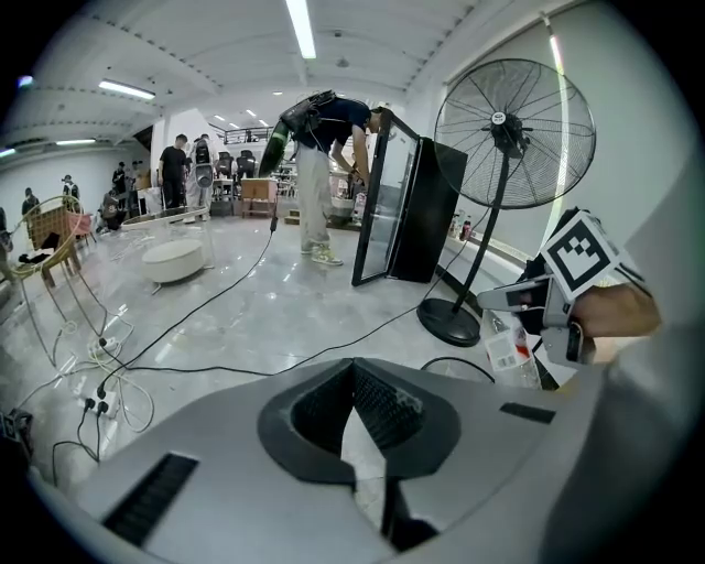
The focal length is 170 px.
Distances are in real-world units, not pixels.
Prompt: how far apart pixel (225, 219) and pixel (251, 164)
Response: roughly 1.41 m

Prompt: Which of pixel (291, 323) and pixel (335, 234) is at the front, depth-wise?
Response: pixel (291, 323)

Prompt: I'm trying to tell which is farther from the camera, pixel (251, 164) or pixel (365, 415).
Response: pixel (251, 164)

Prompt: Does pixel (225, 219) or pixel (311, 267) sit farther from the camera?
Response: pixel (225, 219)

